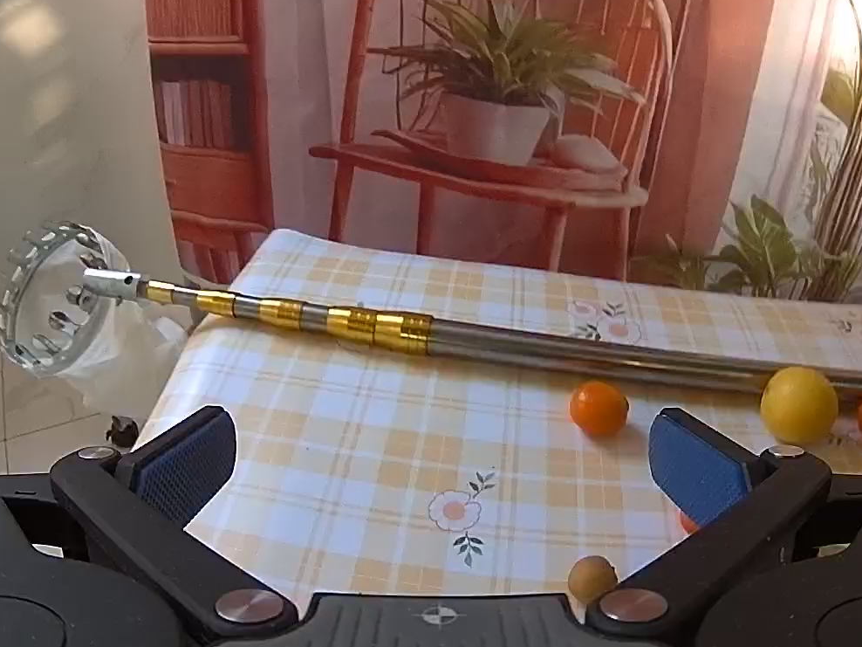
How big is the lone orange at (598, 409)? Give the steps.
Physical size ≈ 4.1 cm
Edge pixels: (592, 440), (604, 381)
Size in the image = √((604 - 592)² + (440 - 381)²) = 60 px
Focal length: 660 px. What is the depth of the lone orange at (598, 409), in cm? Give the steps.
Distance = focal length × physical size / size in the image = 660 × 4.1 / 60 = 45.1 cm
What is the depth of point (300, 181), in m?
0.927
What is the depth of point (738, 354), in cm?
50.8
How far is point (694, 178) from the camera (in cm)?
81.8
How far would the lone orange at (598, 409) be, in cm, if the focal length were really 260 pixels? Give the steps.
Distance = focal length × physical size / size in the image = 260 × 4.1 / 60 = 17.8 cm
